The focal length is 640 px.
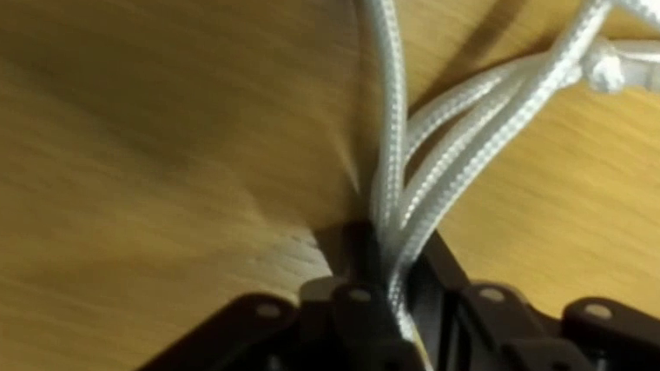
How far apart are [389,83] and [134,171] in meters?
0.066

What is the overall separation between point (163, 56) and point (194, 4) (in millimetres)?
14

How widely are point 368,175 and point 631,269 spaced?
0.274ft

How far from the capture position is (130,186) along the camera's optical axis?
6.16 inches

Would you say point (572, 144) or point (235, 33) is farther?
point (572, 144)

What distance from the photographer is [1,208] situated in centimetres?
15.4

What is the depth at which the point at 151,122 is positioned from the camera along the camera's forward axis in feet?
0.493

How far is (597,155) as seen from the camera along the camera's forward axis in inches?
6.75

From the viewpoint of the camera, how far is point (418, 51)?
0.152m

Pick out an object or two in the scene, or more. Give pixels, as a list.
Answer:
- ropes (386,41)

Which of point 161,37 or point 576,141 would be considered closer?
point 161,37

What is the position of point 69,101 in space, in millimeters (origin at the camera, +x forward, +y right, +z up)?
(145, -61, 20)

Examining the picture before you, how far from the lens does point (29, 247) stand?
0.159m

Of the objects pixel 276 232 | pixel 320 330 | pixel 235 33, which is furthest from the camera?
pixel 276 232

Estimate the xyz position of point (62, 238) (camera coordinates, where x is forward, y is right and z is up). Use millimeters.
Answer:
(160, -69, -14)

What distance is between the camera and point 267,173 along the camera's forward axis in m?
0.160

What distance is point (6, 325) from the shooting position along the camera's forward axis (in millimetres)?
168

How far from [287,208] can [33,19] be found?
75 mm
